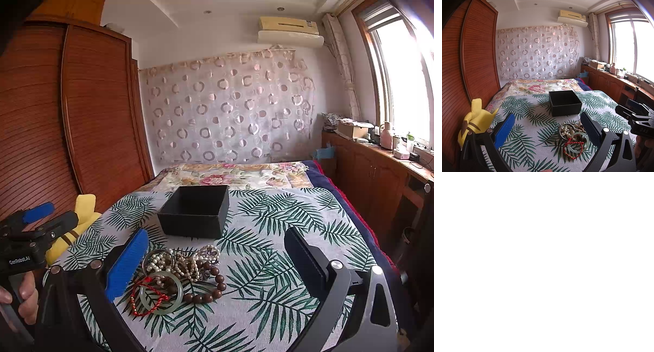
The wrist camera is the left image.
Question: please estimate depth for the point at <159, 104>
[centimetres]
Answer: 208.5 centimetres

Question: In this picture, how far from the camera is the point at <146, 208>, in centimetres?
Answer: 45.2 centimetres

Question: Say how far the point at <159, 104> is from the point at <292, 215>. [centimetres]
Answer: 231.9 centimetres

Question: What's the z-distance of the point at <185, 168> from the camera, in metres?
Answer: 1.559 metres

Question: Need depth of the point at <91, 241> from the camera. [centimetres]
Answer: 31.6 centimetres

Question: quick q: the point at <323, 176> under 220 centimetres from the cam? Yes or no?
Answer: yes

